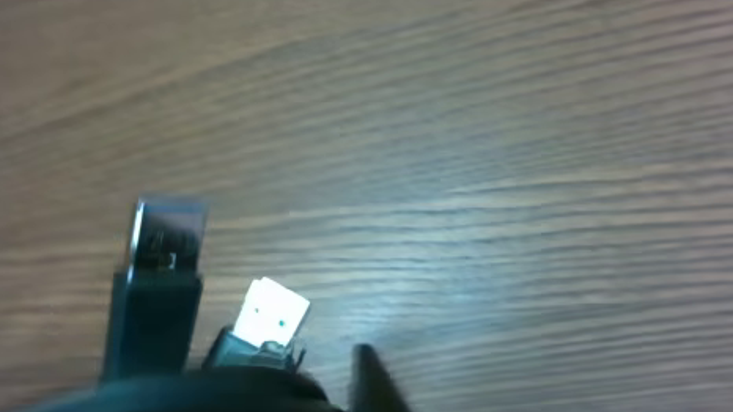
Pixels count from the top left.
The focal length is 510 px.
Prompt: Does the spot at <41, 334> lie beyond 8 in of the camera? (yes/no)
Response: yes

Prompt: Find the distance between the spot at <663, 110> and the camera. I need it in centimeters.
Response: Estimated at 29.5 cm.

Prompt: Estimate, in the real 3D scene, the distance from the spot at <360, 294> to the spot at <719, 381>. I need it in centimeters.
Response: Looks like 17.8 cm.

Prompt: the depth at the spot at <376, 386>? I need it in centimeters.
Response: Roughly 7.7 cm.

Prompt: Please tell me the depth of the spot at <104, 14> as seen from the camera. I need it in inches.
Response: 14.4 in from the camera.

